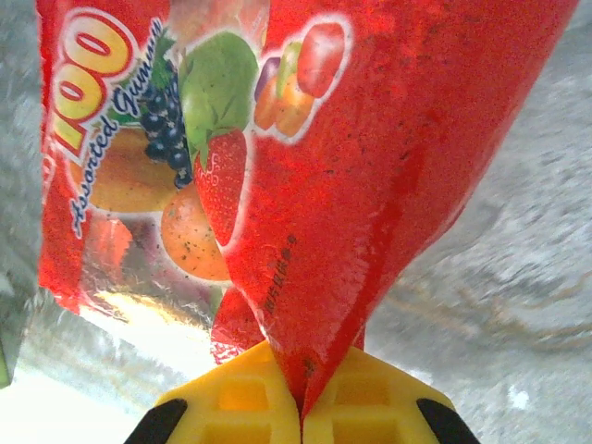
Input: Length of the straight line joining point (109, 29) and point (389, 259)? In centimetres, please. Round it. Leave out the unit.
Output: 11
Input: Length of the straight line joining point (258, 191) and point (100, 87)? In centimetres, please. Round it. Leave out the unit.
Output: 7
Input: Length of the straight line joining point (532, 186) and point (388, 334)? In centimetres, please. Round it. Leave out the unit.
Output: 8
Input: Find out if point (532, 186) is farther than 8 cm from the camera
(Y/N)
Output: Y
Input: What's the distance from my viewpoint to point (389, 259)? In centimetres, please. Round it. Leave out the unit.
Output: 6
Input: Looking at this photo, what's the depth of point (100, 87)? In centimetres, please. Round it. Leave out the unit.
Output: 11
